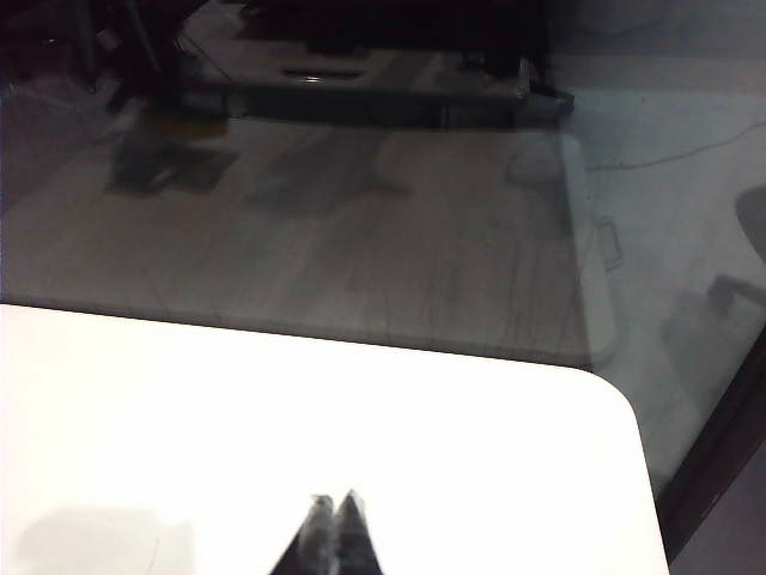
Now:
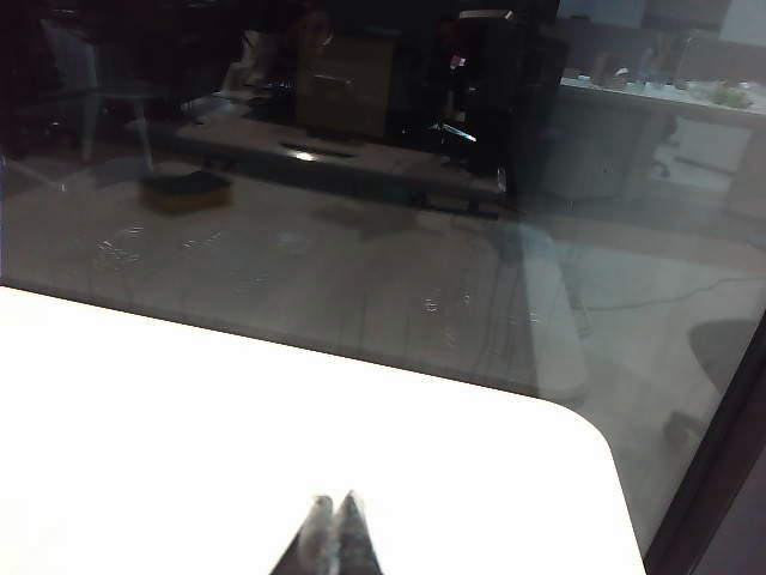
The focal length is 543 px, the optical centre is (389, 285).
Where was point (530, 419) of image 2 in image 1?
[556, 394]
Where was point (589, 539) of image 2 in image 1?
[610, 523]
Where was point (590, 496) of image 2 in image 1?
[613, 476]
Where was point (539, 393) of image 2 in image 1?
[565, 360]
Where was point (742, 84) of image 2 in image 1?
out of view
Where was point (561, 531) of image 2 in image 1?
[585, 517]
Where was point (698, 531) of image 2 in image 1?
[723, 464]
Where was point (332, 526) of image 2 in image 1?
on the gripper
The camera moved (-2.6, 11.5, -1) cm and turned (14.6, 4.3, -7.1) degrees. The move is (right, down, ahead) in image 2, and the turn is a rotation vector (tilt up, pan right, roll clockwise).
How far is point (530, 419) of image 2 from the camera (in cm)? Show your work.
Match in image 1: (556, 394)
Lens distortion: small
Corrected for the turn = (556, 394) rotated by (-14.6, -4.3, 7.1) degrees = (501, 565)
Shift in y = 565 - 419 = 146 px
Pixels from centre = 565 - 285 = 280 px
Depth = (focal length * move down - pixels from centre * move ahead) / shift = (543 * 11.5 - 280 * (-1)) / 146 = (6244.5 - (-280)) / 146 = 6524.5 / 146 = 44.7 cm
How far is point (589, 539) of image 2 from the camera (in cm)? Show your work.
Match in image 1: (610, 523)
Lens distortion: small
Corrected for the turn = (610, 523) rotated by (-14.6, -4.3, 7.1) degrees = (552, 732)
Shift in y = 732 - 539 = 193 px
Pixels from centre = 732 - 285 = 447 px
Depth = (focal length * move down - pixels from centre * move ahead) / shift = (543 * 11.5 - 447 * (-1)) / 193 = (6244.5 - (-447)) / 193 = 6691.5 / 193 = 34.7 cm
